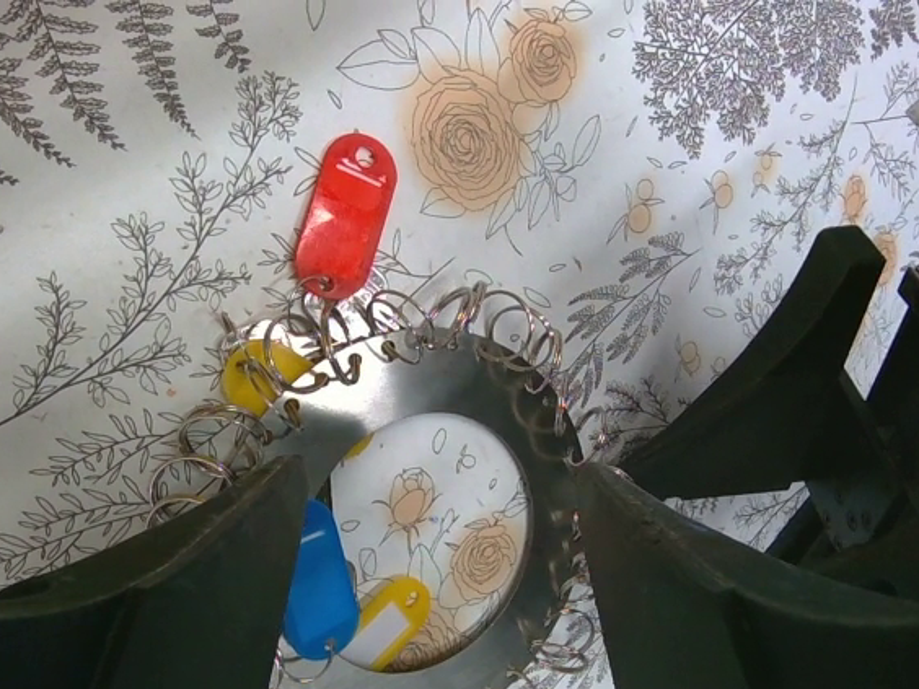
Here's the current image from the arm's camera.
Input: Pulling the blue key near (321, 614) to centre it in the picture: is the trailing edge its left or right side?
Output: Left.
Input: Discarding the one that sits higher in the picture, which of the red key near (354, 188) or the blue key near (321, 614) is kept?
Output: The blue key.
